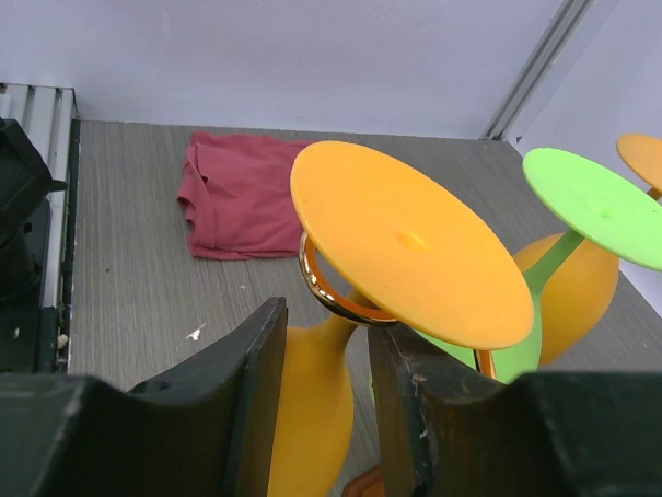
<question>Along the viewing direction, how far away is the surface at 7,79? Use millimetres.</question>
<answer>approximately 536mm</answer>
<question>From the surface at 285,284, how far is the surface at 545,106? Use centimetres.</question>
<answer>approximately 60.3cm</answer>
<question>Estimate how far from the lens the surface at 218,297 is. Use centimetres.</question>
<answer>approximately 41.7cm</answer>
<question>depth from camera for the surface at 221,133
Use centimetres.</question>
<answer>approximately 58.7cm</answer>
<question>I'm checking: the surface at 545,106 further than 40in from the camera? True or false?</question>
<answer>false</answer>
